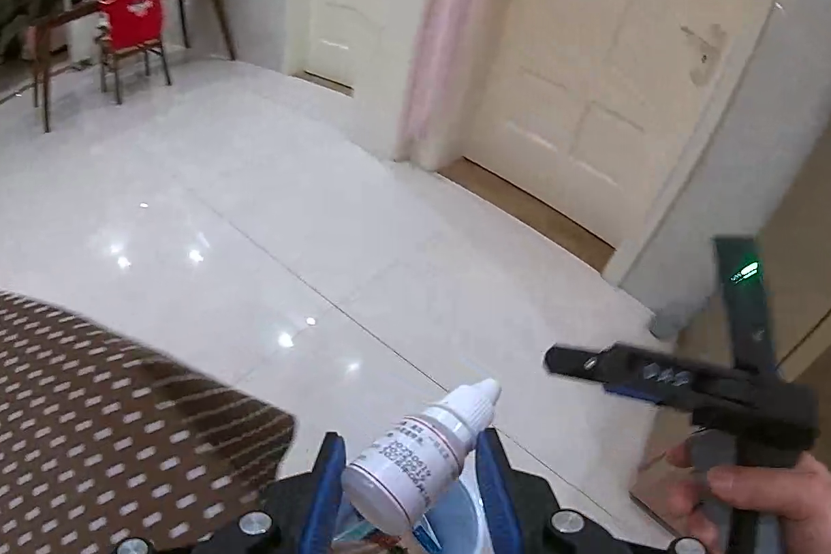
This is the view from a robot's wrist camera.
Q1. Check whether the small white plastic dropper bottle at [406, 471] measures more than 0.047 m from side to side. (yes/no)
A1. No.

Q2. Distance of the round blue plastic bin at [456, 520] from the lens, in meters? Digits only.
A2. 0.673

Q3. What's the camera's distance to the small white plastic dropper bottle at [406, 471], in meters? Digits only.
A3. 0.108

